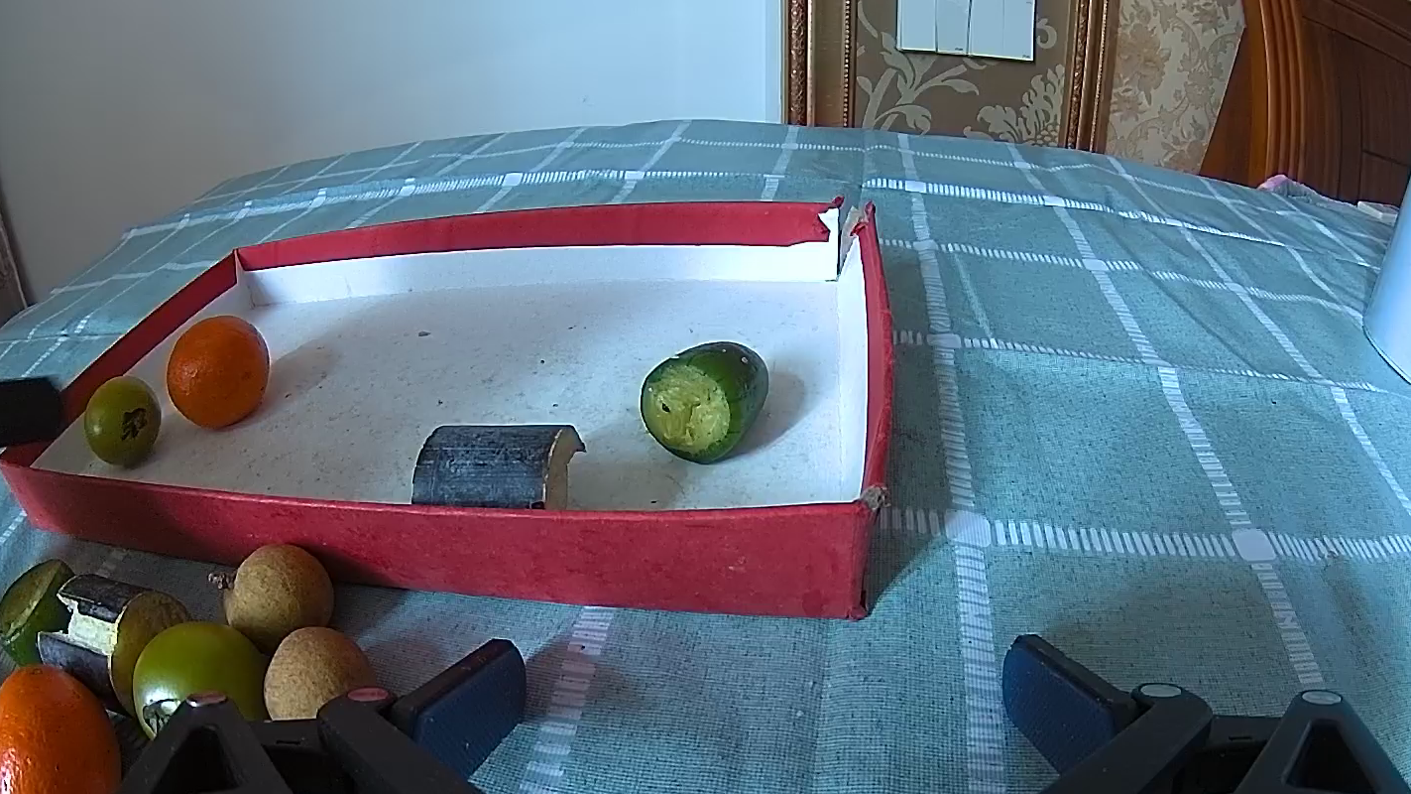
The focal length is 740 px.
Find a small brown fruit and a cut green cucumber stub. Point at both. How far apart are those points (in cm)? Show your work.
Small brown fruit: pixel (312, 667), depth ≈ 12.7 cm
Cut green cucumber stub: pixel (703, 398), depth ≈ 20.0 cm
Offset in the image plane ≈ 9.6 cm
Depth offset = 20.0 − 12.7 = 7.3 cm
Total distance = √(offset in the image plane² + depth offset²) = √(9.6² + 7.3²) = 12.1 cm
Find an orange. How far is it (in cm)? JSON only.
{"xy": [218, 366], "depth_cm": 21.3}
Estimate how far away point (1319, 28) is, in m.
0.69
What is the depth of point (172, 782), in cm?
6.1
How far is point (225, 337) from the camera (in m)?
0.22
